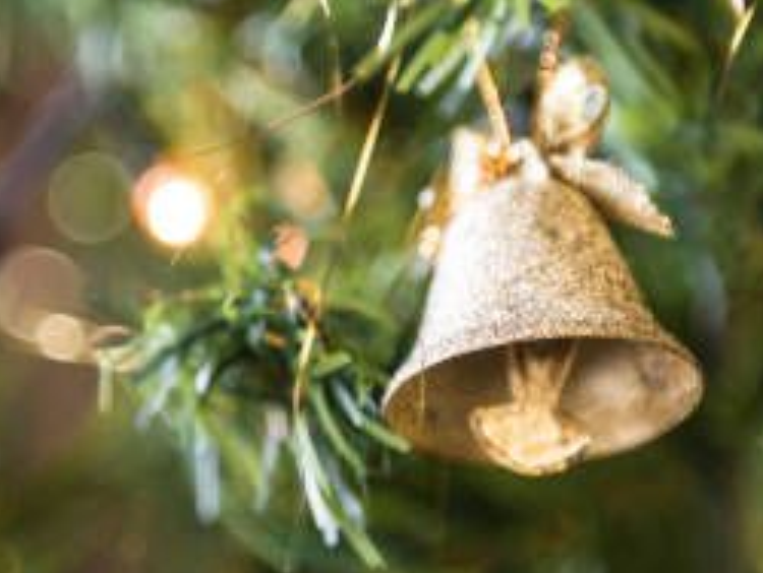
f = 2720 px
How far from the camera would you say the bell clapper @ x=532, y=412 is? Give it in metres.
0.302 metres

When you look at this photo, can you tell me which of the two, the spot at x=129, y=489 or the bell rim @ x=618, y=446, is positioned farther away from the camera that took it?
the spot at x=129, y=489

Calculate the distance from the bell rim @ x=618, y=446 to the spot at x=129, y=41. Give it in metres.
0.107 metres

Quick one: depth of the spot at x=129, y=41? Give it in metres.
0.380 metres

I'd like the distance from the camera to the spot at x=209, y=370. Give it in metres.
0.301 metres

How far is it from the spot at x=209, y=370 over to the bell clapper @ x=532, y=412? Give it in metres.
0.036 metres

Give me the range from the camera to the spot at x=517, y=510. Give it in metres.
0.384 metres

